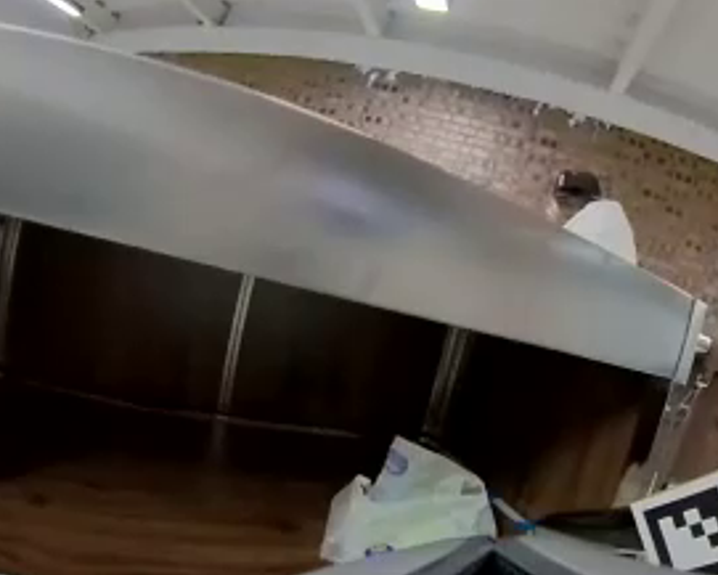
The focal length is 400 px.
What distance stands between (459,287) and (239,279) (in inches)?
17.42

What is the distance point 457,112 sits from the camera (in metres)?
2.403

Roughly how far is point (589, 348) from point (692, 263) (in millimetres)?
2499

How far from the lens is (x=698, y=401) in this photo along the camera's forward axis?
31.6cm

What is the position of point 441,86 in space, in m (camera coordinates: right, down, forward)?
(0.472, -1.305, 2.445)

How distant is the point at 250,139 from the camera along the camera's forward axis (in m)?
0.177

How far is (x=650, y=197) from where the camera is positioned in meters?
2.026

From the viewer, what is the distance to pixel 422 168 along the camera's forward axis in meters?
0.196

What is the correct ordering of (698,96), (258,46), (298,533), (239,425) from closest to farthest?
(298,533) → (239,425) → (698,96) → (258,46)

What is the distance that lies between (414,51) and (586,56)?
3.652 ft

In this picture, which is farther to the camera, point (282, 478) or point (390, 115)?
point (390, 115)

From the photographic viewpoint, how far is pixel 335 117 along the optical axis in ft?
8.460

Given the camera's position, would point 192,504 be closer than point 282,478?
Yes

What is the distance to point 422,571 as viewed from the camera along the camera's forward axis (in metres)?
0.077

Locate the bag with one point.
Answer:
[411,502]

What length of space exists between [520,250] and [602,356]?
0.109m

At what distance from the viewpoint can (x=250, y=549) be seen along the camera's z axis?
30.6cm

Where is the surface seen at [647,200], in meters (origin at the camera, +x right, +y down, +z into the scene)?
(1.717, -0.596, 2.030)
